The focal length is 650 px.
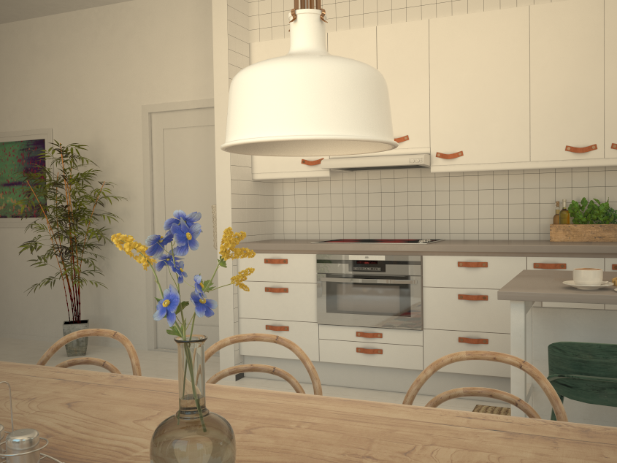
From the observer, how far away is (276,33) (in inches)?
176

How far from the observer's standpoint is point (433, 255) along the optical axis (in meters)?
3.84

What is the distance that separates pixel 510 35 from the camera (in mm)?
3831

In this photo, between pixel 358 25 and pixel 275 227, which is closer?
pixel 358 25

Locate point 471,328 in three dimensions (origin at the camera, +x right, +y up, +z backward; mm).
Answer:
(952, -565, -3765)

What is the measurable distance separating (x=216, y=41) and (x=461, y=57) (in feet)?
5.30

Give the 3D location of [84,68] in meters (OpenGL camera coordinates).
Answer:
(-1.93, 1.40, -5.61)

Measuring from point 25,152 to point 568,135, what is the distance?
4627mm

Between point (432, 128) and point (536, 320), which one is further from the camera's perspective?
point (432, 128)

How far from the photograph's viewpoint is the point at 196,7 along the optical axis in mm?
5119

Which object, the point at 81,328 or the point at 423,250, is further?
the point at 81,328

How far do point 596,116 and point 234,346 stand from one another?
2.67 m

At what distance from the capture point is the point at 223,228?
4.38 m

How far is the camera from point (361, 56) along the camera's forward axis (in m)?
4.22

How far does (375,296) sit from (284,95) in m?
3.32

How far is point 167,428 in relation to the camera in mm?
874

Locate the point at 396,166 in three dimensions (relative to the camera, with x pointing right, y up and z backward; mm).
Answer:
(573, 423, -4225)

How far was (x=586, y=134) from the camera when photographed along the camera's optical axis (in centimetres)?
368

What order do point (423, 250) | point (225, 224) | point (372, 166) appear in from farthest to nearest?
1. point (225, 224)
2. point (372, 166)
3. point (423, 250)

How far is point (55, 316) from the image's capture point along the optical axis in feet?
19.2

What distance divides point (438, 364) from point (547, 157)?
8.81 ft

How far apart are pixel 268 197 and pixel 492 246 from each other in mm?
1802

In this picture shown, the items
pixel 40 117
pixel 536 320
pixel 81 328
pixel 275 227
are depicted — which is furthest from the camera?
pixel 40 117
